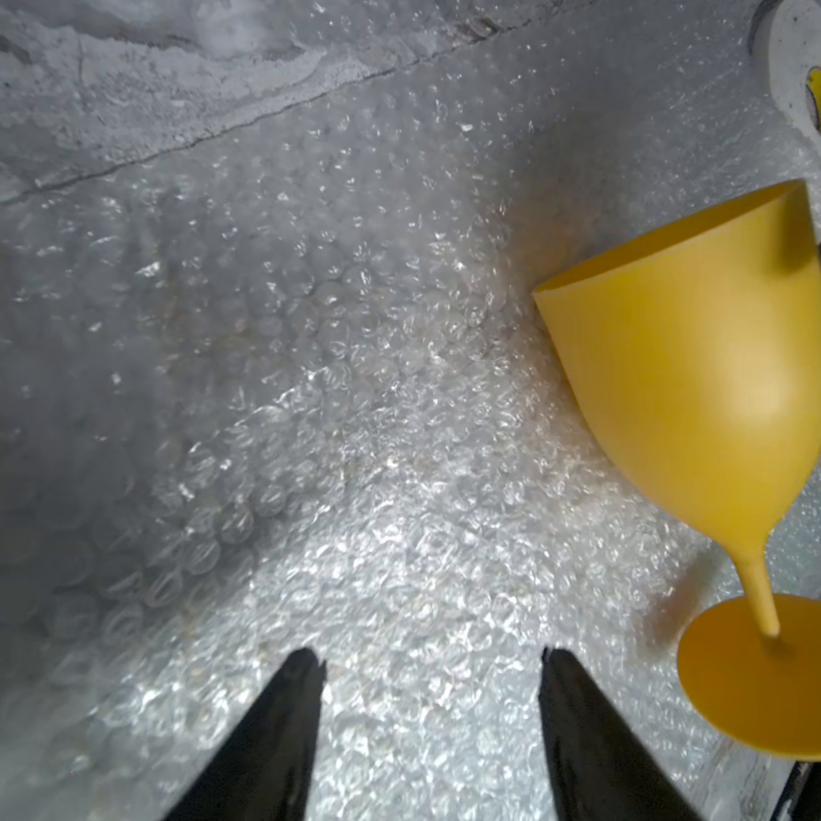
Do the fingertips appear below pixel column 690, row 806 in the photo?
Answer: No.
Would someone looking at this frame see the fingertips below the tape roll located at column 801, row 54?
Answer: Yes.
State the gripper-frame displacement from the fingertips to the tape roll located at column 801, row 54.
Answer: To land the fingertips on the tape roll located at column 801, row 54, translate the gripper 8.6 inches to the right, 5.3 inches up and 11.3 inches forward.
